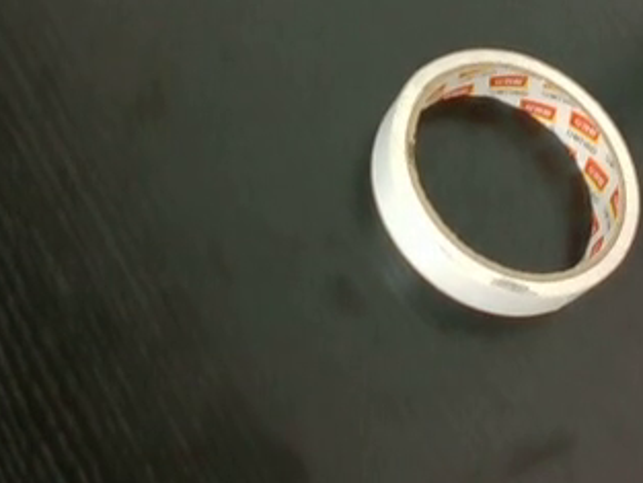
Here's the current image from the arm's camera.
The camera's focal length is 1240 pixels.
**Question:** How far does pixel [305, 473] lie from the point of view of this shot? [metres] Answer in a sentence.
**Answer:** It's roughly 0.348 m from the lens.

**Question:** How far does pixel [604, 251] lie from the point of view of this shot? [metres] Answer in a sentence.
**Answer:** It's roughly 0.389 m from the lens.

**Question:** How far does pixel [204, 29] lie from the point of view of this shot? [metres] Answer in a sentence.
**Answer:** It's roughly 0.392 m from the lens.

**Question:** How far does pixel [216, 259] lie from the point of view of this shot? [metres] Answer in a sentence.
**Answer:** It's roughly 0.363 m from the lens.

